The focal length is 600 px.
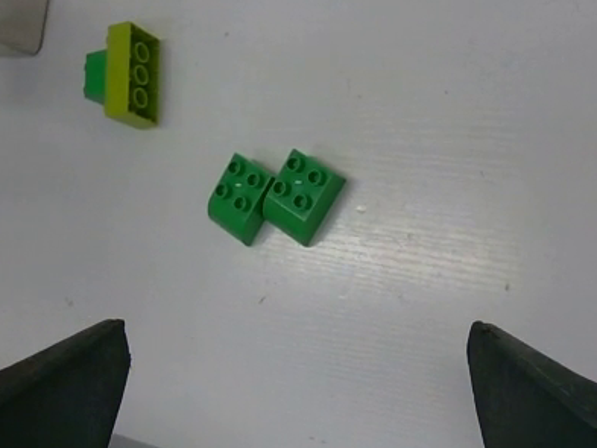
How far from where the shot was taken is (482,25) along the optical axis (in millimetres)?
327

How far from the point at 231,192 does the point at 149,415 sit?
6.40 inches

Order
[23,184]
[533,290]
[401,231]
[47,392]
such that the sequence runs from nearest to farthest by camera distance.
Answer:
1. [47,392]
2. [533,290]
3. [401,231]
4. [23,184]

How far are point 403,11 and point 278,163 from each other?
11.5cm

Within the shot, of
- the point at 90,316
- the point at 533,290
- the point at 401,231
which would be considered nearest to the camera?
the point at 533,290

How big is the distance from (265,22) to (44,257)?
24.1cm

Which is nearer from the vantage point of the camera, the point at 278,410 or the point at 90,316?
the point at 278,410

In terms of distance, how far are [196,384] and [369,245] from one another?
14.7 centimetres

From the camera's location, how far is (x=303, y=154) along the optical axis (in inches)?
13.67

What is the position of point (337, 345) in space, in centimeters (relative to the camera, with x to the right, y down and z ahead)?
(2.3, 7.0, 34.1)

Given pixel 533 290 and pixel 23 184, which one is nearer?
pixel 533 290

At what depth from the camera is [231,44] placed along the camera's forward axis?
1.323 feet

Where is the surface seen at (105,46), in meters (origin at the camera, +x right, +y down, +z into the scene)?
(-0.144, -0.132, 0.456)

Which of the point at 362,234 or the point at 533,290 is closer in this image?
the point at 533,290

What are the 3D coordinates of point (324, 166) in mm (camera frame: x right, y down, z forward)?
(15, -32, 340)

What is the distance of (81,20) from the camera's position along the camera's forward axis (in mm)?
472

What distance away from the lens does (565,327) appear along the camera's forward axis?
28.7 centimetres

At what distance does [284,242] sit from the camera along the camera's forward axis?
0.365 m

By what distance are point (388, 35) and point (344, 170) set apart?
8.3 cm

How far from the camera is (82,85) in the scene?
462 mm

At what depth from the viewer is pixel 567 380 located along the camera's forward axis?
3.91 inches

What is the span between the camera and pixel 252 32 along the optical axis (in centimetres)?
39.7

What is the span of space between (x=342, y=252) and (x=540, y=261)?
10.9 centimetres
